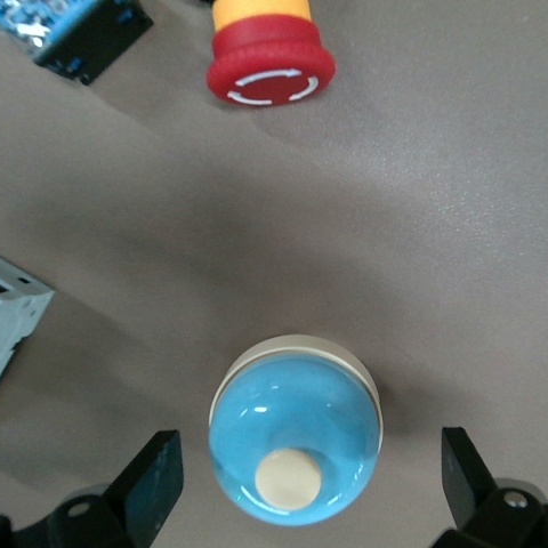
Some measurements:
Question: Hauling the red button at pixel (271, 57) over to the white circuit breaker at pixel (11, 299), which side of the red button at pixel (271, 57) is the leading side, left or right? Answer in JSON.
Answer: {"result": "left"}

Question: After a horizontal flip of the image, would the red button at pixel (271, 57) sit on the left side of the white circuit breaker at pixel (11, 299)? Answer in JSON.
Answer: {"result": "yes"}

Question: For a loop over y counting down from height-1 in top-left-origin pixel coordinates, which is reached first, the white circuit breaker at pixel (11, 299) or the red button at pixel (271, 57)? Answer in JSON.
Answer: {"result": "the white circuit breaker"}

